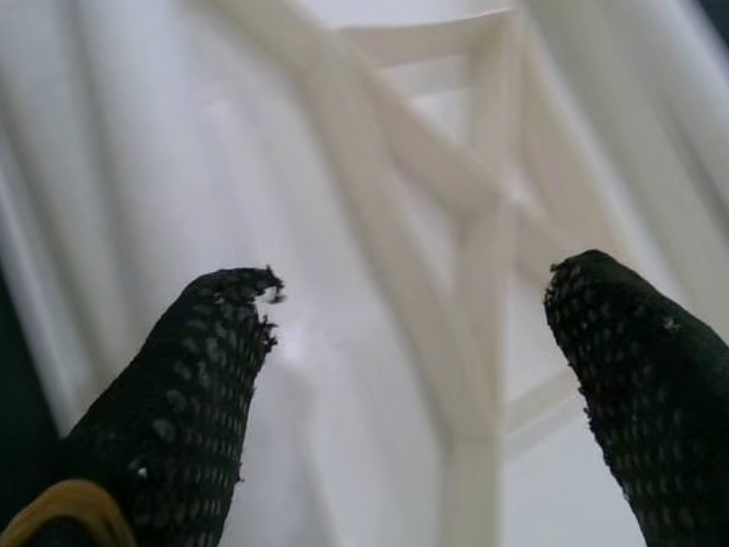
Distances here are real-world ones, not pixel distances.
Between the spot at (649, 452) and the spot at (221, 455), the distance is 0.06 meters.
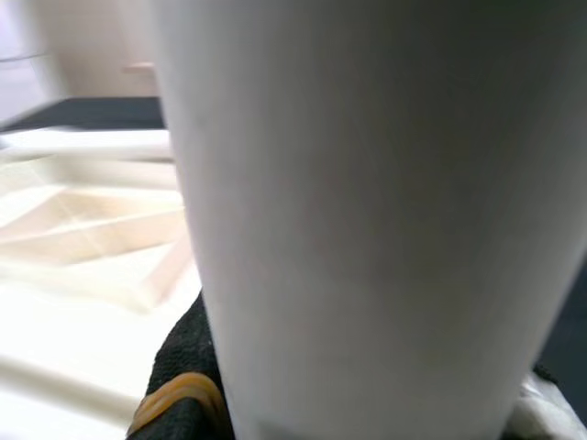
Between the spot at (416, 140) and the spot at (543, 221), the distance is 0.02 meters.
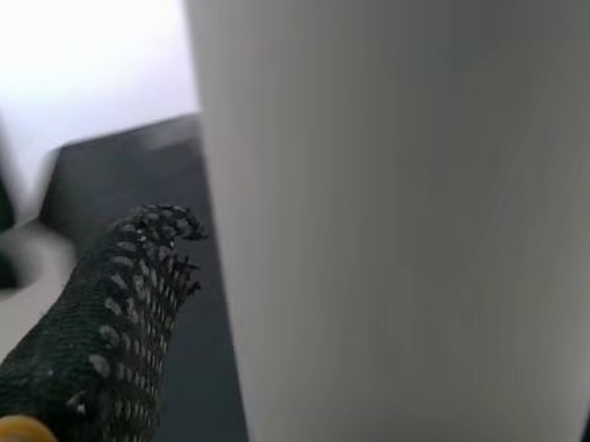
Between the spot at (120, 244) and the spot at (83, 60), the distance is 0.82 meters.
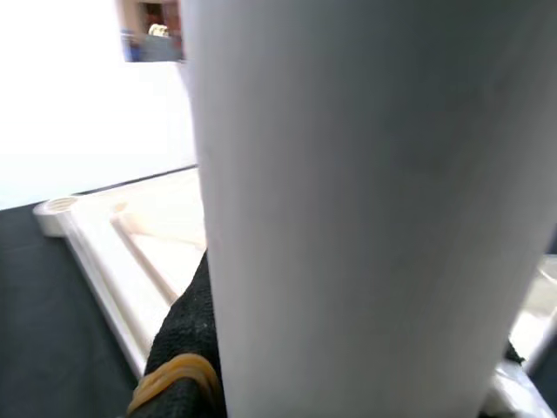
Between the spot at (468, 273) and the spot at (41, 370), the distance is 0.30 meters.
